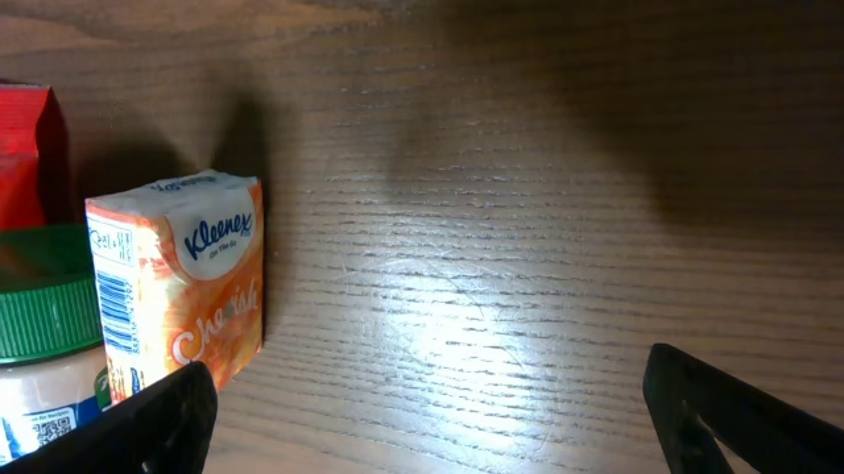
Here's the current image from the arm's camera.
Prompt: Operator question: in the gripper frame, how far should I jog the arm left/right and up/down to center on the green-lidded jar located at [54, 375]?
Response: Left 4.5 inches; down 0.9 inches.

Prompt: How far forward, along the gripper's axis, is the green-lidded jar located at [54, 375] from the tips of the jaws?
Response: 1.1 inches.

